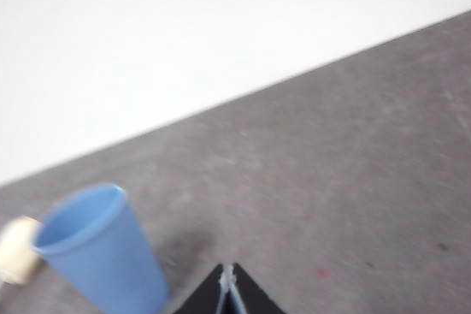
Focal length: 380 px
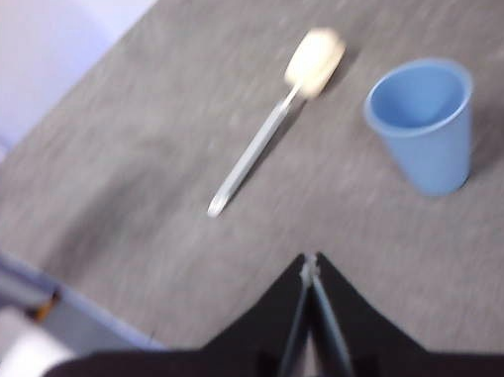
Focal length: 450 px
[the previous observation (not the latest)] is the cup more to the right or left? left
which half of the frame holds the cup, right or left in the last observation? right
